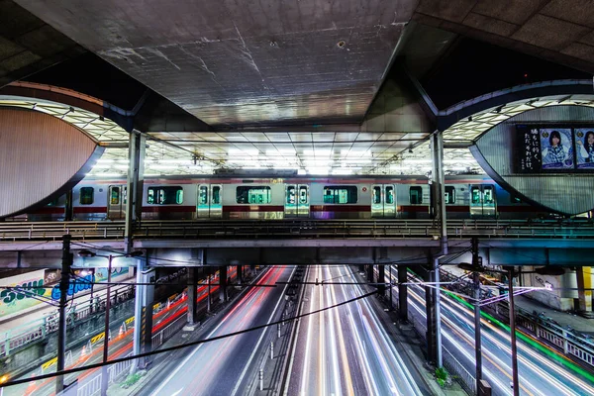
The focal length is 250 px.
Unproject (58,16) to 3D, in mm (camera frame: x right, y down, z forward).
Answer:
(-6360, -4853, 6781)

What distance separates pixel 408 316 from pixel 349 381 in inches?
457

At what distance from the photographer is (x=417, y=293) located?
29078 mm

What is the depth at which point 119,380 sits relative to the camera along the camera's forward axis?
529 inches

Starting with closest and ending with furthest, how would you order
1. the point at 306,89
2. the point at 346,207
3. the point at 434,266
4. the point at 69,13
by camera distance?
1. the point at 69,13
2. the point at 306,89
3. the point at 434,266
4. the point at 346,207

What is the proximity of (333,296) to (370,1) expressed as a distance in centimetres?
2596

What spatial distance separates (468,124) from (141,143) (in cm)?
2221

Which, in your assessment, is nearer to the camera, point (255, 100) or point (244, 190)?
point (255, 100)

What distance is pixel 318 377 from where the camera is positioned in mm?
13531

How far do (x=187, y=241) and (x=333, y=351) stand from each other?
37.2 ft

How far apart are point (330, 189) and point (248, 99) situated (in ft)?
28.0

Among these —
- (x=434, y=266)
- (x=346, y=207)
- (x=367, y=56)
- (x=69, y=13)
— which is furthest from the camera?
(x=346, y=207)

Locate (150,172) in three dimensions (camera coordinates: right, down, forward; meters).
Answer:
(-21.23, -3.67, 36.91)

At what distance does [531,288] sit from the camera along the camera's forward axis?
24.1 ft

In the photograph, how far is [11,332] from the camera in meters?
16.0

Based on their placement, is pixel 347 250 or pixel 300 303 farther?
pixel 300 303

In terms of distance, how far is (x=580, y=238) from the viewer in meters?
15.1

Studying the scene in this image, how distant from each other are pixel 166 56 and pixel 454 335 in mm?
24409

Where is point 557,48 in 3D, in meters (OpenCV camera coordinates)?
(5.14, -2.96, 5.00)

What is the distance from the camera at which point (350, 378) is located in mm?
13453

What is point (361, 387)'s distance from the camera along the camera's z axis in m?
12.7

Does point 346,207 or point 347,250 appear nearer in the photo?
point 347,250

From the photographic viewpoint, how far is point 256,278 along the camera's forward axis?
37312mm
